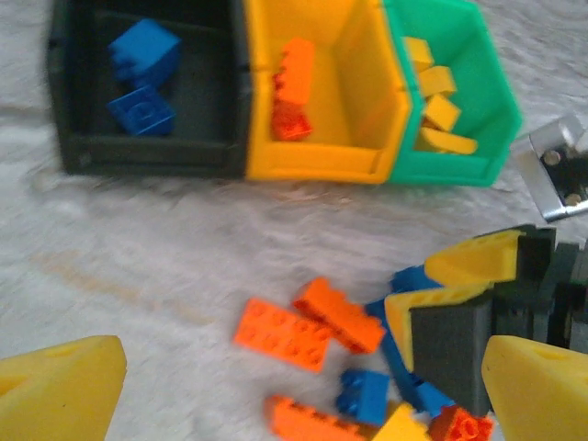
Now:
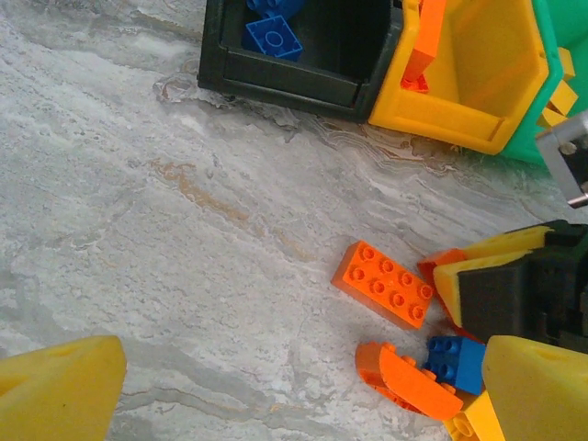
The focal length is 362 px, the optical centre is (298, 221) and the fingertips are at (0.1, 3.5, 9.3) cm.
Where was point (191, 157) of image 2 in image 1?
[72, 243]
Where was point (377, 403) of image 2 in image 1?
out of view
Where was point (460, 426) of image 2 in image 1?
out of view
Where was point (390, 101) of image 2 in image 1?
[262, 156]
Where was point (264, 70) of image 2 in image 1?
[128, 150]
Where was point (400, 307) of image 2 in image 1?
[297, 355]
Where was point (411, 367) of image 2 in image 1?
[308, 415]
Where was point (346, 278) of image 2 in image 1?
[240, 338]
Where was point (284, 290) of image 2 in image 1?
[182, 360]
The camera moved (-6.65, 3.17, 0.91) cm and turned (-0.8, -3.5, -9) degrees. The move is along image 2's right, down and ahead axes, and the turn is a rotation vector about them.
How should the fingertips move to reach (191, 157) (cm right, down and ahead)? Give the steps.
Match in image 1: (72, 243)
Lens distortion: small
With the camera's turn undone = (72, 243) rotated by (0.8, 3.5, 9) degrees = (101, 205)
Parallax in x = 101 - 191 = -90 px
Pixels from centre = 101 - 298 = -197 px
Depth = (focal length * move right - pixels from centre * move ahead) / parallax = (362 * (-6.65) - (-197) * 0.91) / (-90) = (-2407.3 - (-179.27)) / (-90) = -2228.03 / (-90) = 24.8 cm
Right of the camera = (x - centre x) * depth / focal length = (191 - 298) * 24.8 / 362 = -7.3 cm
Down from the camera = (y - centre y) * depth / focal length = (157 - 221) * 24.8 / 362 = -4.4 cm
Offset = (right, down, depth) - fingertips = (-7.3, -4.4, 24.8) - (0.1, 3.5, 9.3) = (-7.4, -7.9, 15.5) cm
Between the fingers? no
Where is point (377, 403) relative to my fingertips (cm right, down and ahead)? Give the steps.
Match in image 1: out of view, so can't triangulate
Depth by eye ≈ 23.3 cm
Right of the camera ≈ 5.2 cm
Down from the camera ≈ 11.9 cm
Offset = (right, down, depth) - fingertips = (5.2, 11.9, 23.3) - (0.1, 3.5, 9.3) = (5.1, 8.4, 14.0) cm
Between the fingers? no
